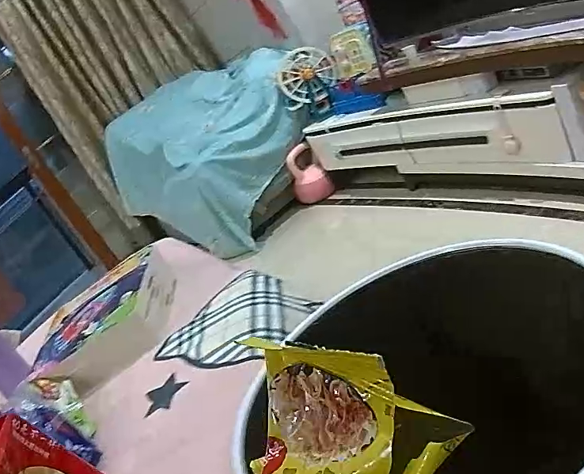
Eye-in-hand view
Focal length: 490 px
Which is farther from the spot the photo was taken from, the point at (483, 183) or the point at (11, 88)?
point at (11, 88)
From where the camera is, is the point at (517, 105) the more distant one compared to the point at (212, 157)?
nope
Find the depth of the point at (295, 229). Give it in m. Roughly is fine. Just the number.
2.0
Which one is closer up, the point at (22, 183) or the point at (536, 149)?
point at (536, 149)
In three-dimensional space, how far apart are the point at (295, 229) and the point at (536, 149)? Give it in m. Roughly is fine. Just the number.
1.0
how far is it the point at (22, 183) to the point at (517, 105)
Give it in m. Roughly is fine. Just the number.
3.7
